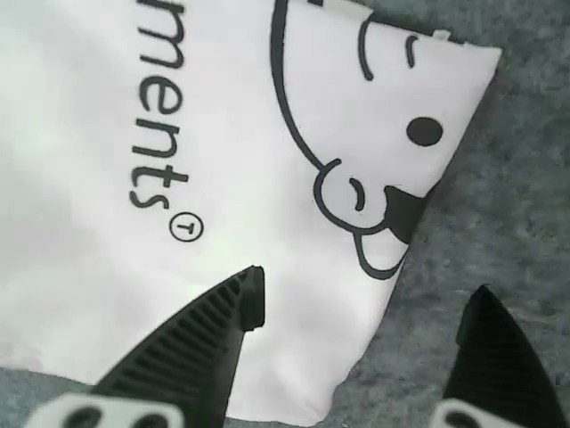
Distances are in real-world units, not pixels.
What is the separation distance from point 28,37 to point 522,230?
0.630ft

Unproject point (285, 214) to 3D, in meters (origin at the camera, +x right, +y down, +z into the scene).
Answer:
(0.002, 0.001, 0.157)

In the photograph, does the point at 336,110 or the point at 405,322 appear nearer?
the point at 336,110

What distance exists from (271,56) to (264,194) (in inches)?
1.93

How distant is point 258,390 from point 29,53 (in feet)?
0.548

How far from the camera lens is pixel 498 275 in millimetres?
164

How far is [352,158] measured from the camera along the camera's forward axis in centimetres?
14.7

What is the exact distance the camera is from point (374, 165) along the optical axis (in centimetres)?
14.7

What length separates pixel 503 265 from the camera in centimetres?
16.2

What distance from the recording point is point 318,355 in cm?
18.2

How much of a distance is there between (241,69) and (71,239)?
98 mm

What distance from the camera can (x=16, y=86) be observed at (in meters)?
0.145

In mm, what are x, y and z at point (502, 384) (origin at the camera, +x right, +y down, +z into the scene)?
(45, 36, 83)

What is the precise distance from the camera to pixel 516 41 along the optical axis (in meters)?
0.130

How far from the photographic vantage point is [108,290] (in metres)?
0.174

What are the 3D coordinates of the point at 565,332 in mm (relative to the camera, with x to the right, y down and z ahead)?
(120, 51, 170)

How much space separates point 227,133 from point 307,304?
7.8 cm

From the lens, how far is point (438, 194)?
0.501 ft

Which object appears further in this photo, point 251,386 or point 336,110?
point 251,386

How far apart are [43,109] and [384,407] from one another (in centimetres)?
19.6
